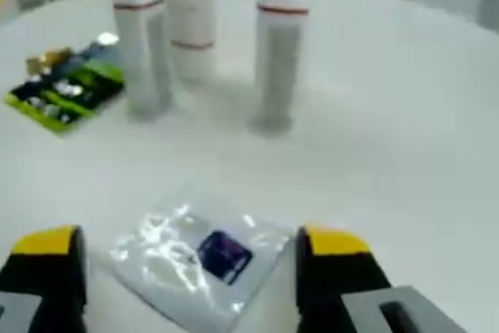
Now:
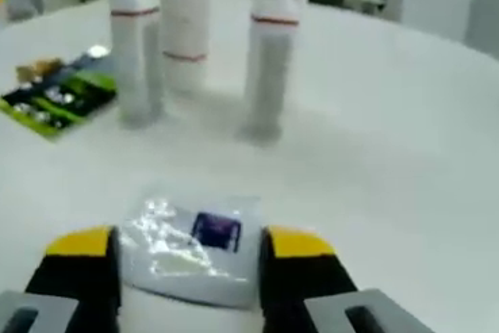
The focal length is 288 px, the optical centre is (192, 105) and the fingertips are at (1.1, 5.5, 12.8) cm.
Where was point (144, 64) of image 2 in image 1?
[149, 56]
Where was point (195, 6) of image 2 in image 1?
out of view
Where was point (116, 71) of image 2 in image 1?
[123, 63]
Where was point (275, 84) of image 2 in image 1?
[284, 76]
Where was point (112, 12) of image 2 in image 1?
[115, 5]
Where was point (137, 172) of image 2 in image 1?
[147, 166]
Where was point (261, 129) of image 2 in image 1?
[272, 120]
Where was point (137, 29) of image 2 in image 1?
[140, 22]
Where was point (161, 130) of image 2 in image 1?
[171, 121]
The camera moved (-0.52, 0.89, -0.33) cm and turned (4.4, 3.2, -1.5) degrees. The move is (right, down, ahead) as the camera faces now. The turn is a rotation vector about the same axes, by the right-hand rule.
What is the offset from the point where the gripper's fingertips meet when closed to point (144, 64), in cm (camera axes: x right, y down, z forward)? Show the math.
In image 1: (149, 56)
Lens distortion: small
Corrected for the turn = (149, 56) rotated by (-4.4, -3.2, 1.5) degrees = (134, 77)
Disparity in y = 77 - 64 = 13 px
Pixels from centre = 77 - 105 = -28 px
Depth = (focal length * move down - pixels from centre * move ahead) / disparity = (288 * 0.89 - (-28) * (-0.33)) / 13 = (256.32 - 9.24) / 13 = 247.08 / 13 = 19.0 cm
Right of the camera = (x - centre x) * depth / focal length = (144 - 192) * 19.0 / 288 = -3.2 cm
Down from the camera = (y - centre y) * depth / focal length = (64 - 105) * 19.0 / 288 = -2.7 cm
From the fingertips = (right, down, depth) - fingertips = (-3.2, -2.7, 19.0) - (1.1, 5.5, 12.8) = (-4.3, -8.2, 6.2) cm
Would closing now pinch that exact spot? no
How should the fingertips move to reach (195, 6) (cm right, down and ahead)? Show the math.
In image 1: out of view, so can't triangulate
Depth by eye ≈ 22.1 cm
Right of the camera ≈ 0.2 cm
Down from the camera ≈ -7.9 cm
From the fingertips = (right, down, depth) - fingertips = (0.2, -7.9, 22.1) - (1.1, 5.5, 12.8) = (-0.9, -13.4, 9.3) cm
Would closing now pinch that exact spot? no
